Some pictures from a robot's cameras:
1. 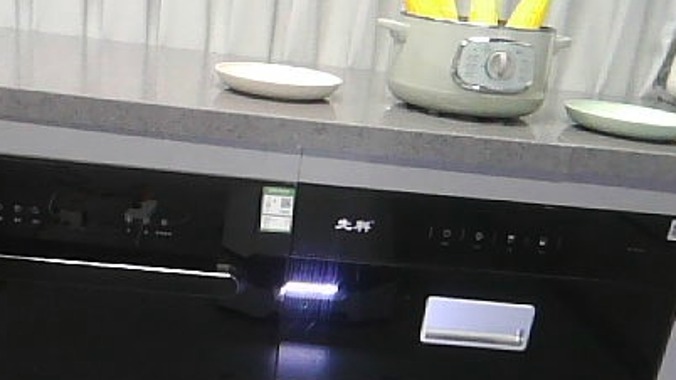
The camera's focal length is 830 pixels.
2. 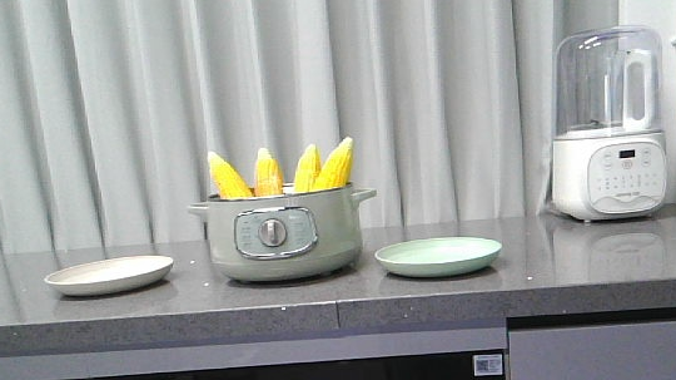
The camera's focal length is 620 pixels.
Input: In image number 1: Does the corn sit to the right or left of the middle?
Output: right
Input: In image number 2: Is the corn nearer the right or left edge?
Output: left
